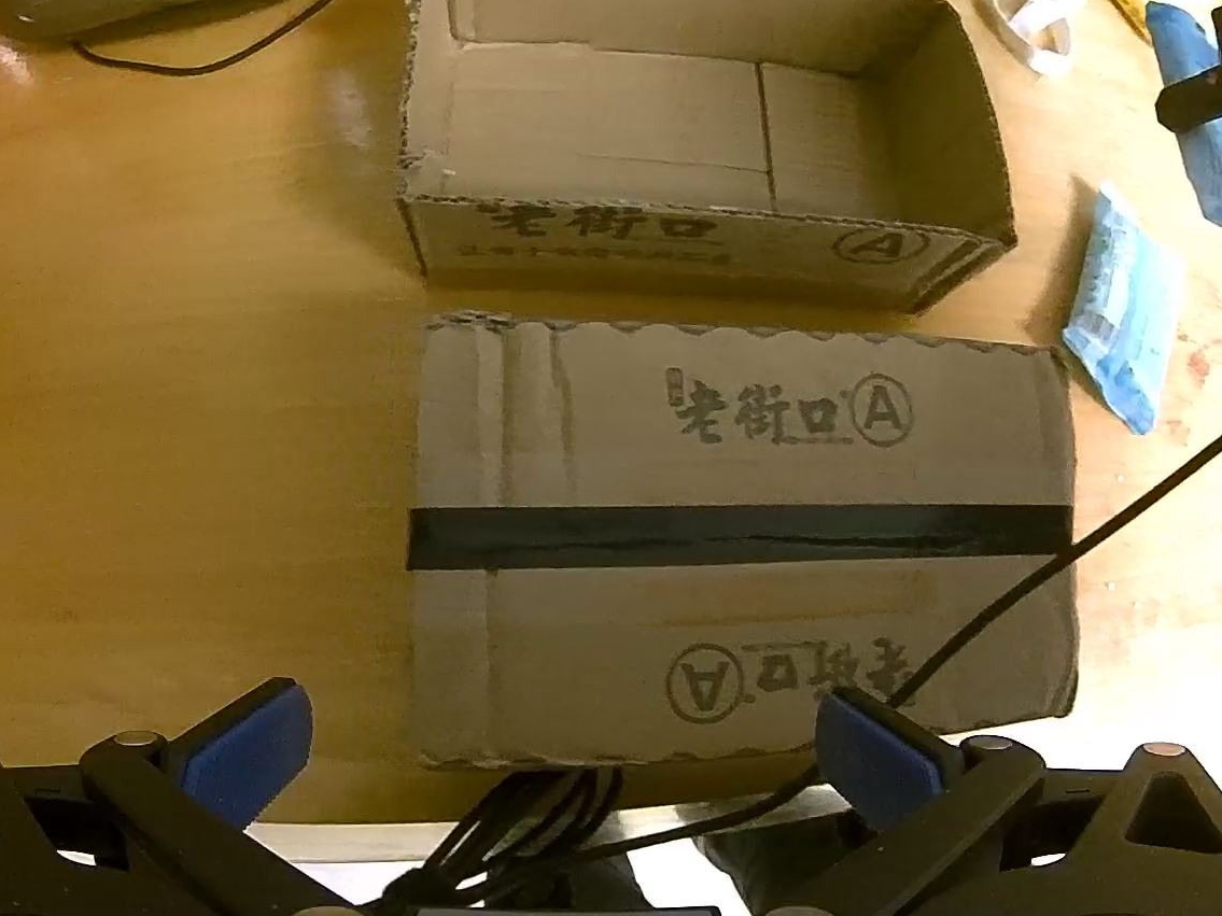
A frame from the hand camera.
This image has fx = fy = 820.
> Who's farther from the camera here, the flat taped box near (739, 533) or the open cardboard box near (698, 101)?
The open cardboard box is the more distant one.
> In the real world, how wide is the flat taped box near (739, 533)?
Looks like 12.7 cm.
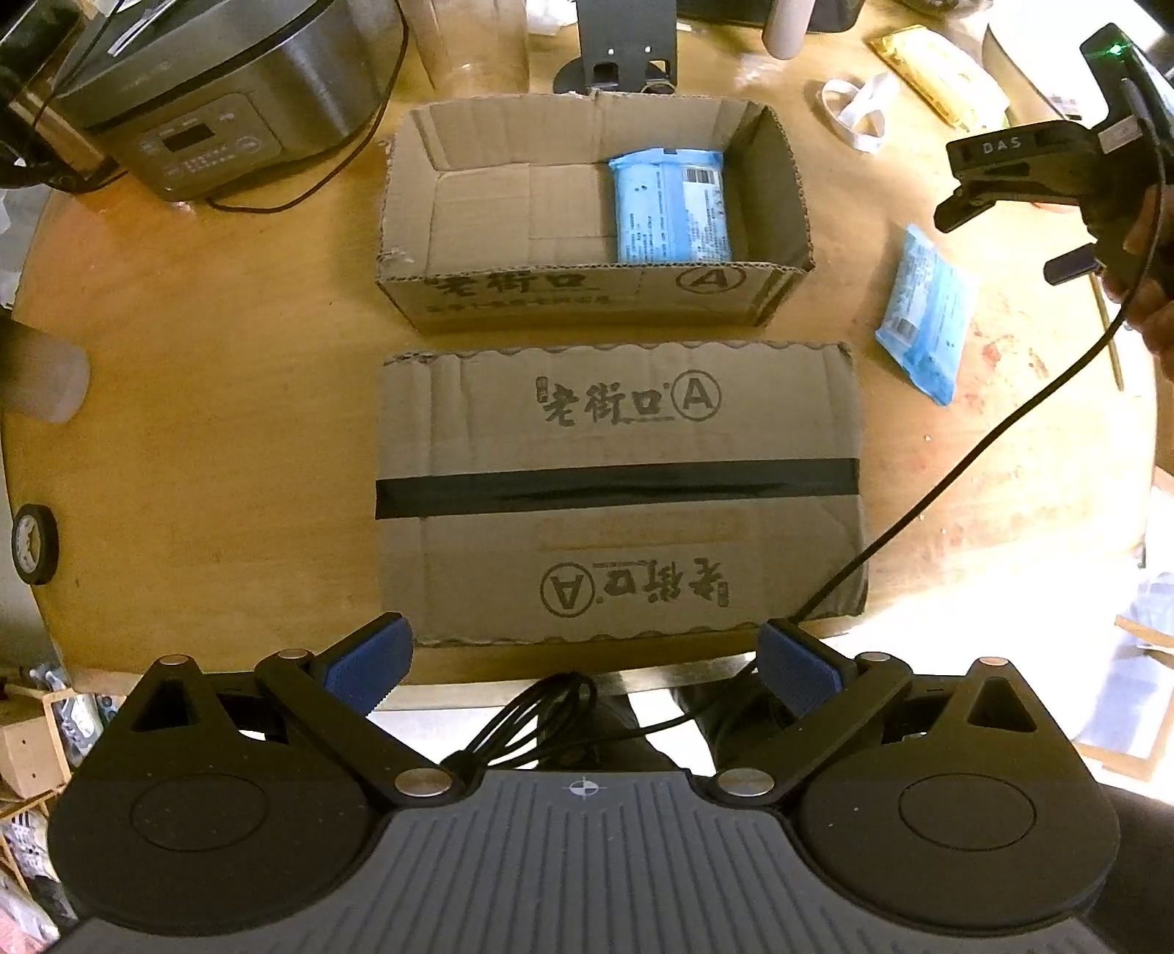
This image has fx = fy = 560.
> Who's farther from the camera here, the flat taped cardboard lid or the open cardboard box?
The open cardboard box is the more distant one.
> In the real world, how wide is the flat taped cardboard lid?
Looks like 12.8 cm.
